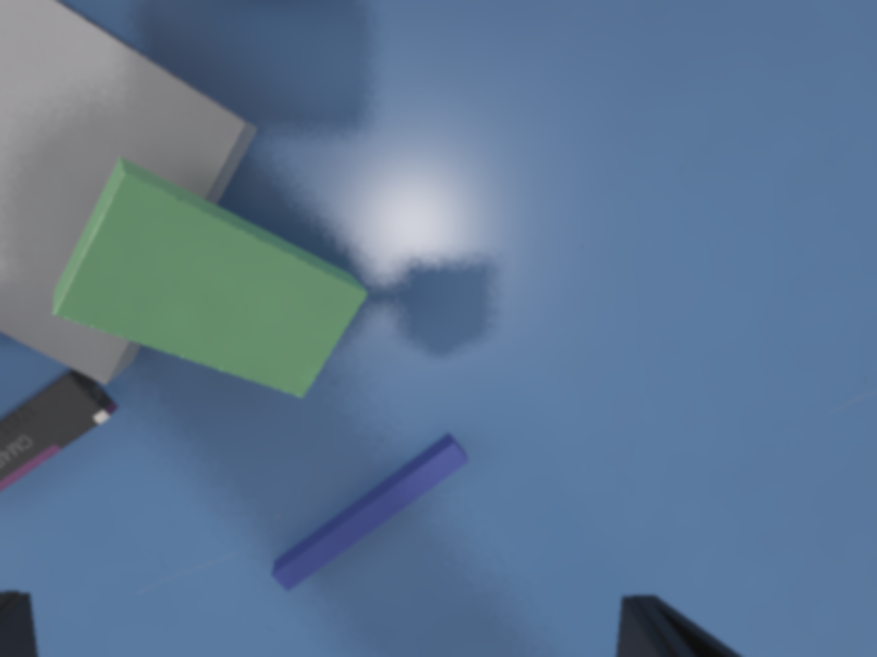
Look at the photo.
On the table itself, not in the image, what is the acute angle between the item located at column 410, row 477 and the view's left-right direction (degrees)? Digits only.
37
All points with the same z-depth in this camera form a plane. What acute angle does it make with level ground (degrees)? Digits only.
17
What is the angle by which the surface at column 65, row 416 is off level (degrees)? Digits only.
0
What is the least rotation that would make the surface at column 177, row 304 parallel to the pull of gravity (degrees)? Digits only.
65
